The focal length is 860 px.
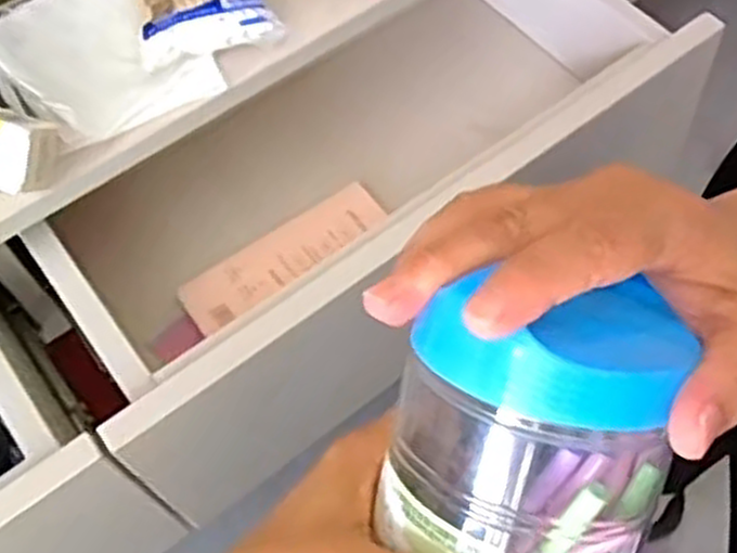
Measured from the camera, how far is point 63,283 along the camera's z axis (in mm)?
563

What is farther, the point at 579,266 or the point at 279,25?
the point at 279,25

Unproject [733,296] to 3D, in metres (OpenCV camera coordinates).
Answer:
(0.116, 0.006, 0.265)

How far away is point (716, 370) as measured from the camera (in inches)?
9.57

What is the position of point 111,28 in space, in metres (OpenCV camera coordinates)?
(-0.178, -0.173, 0.613)

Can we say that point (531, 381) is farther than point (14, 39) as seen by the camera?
No

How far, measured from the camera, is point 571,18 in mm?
699

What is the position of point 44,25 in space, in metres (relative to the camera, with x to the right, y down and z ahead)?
(-0.226, -0.177, 0.620)

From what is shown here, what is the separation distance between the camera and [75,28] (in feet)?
2.022

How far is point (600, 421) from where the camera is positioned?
0.236 m

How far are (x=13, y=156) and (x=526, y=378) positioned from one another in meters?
0.383

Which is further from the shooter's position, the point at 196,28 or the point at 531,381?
the point at 196,28

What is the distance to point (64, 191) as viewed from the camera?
1.887 feet

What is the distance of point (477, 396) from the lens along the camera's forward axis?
0.244 m

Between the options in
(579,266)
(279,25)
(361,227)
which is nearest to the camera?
(579,266)

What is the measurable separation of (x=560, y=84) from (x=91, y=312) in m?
0.435

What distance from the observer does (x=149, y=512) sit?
60.7 centimetres

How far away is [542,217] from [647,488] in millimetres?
93

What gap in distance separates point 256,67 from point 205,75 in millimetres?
34

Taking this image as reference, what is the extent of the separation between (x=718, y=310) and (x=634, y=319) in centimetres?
2.6

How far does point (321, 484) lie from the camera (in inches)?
12.19

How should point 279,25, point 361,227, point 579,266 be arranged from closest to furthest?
point 579,266
point 279,25
point 361,227

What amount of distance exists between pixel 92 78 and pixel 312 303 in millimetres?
219
